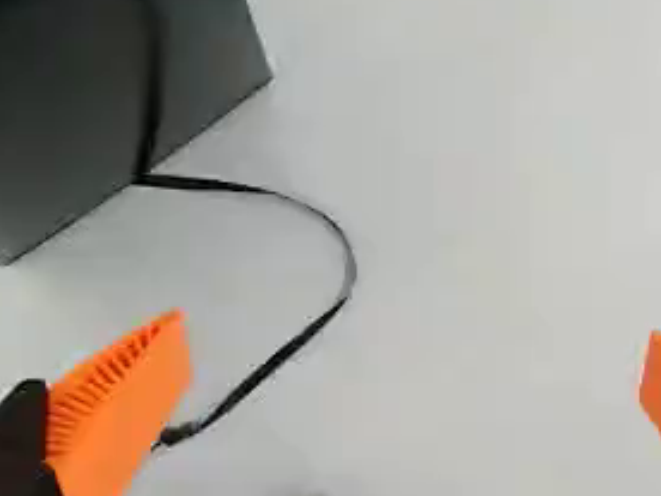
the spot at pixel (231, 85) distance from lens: 81 centimetres
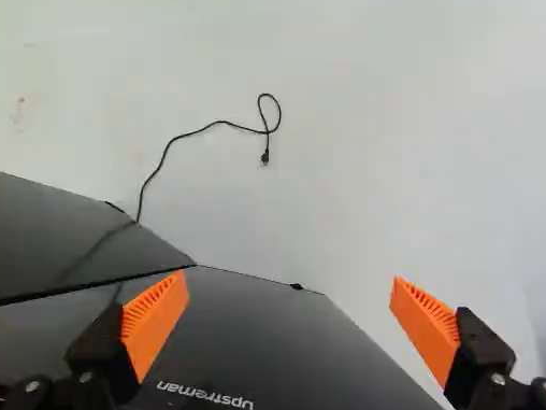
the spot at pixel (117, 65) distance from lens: 110 centimetres
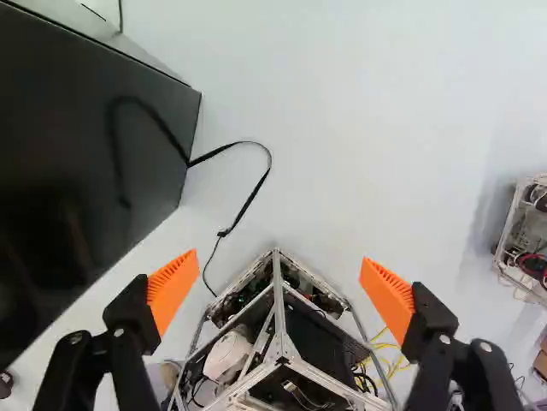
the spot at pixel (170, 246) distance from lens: 94 centimetres
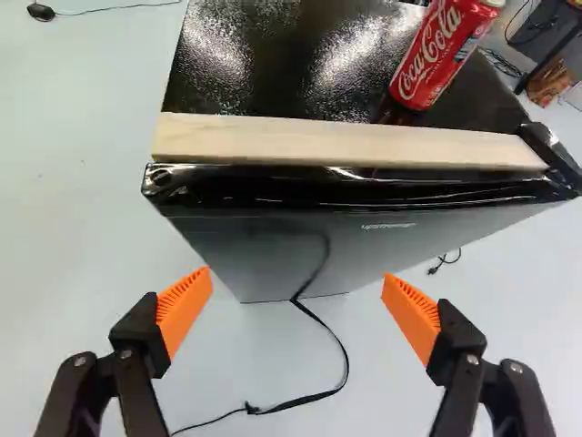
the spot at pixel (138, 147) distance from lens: 110 centimetres
